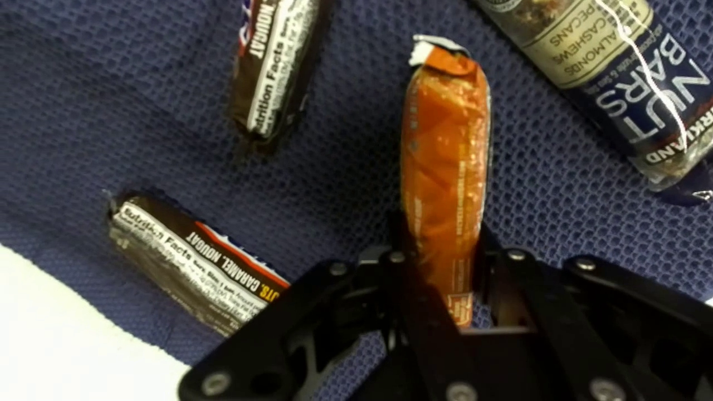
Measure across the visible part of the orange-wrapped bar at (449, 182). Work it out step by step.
Physical size ≈ 2.9 cm
Edge pixels: (400, 178), (486, 185)
Size in the image = √((486 − 400)² + (185 − 178)²) = 86 px
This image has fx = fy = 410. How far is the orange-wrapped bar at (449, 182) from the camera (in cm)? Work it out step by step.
Depth = focal length × physical size ÷ size in the image = 410 × 2.9 ÷ 86 = 13.8 cm
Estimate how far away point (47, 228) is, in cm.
19.6
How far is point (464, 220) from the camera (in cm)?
13.8
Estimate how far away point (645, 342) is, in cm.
10.7
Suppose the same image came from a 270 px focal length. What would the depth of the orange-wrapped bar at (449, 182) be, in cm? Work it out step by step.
Depth = focal length × physical size ÷ size in the image = 270 × 2.9 ÷ 86 = 9.1 cm
